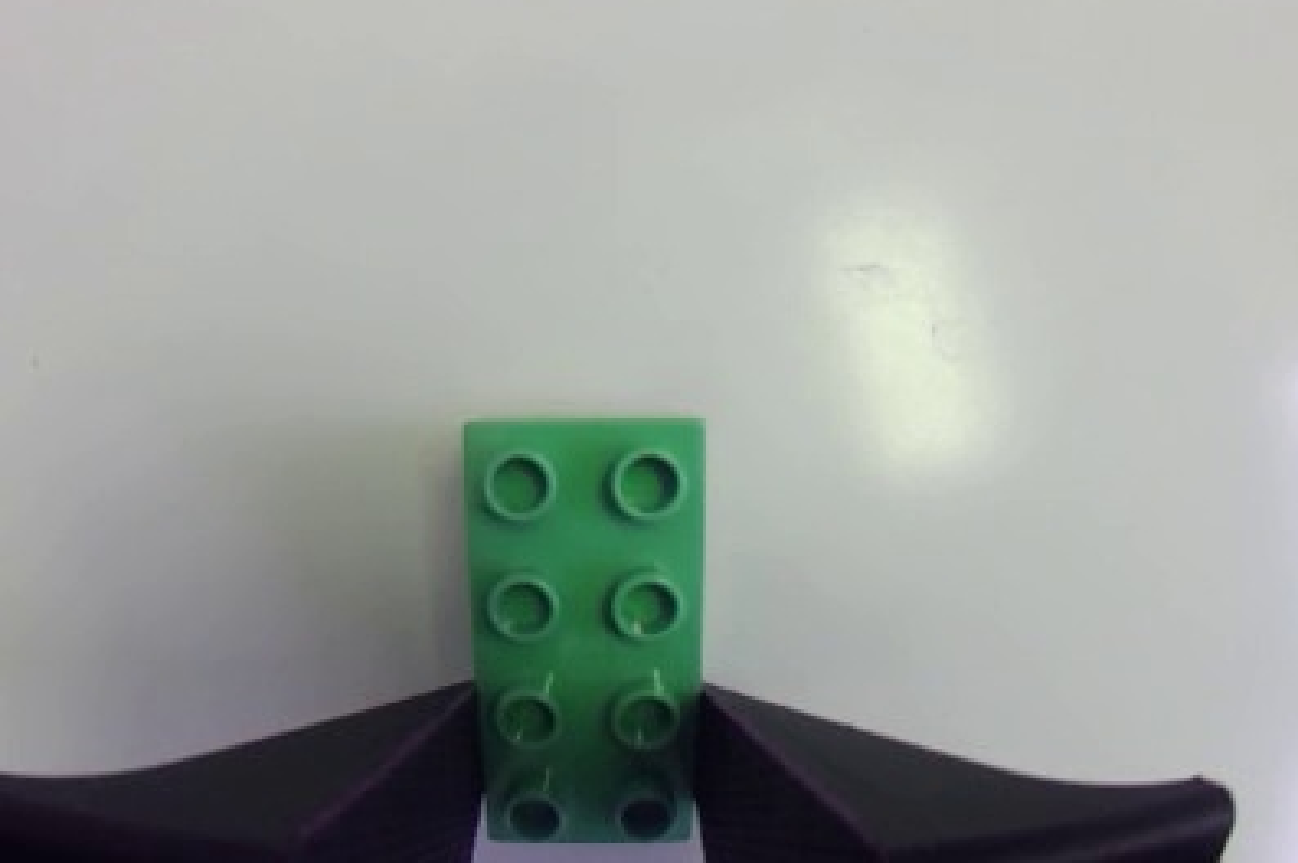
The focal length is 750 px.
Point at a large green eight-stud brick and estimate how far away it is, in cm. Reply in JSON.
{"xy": [586, 622], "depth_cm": 10.6}
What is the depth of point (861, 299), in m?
0.118
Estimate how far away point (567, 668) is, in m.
0.106
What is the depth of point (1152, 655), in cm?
11.7
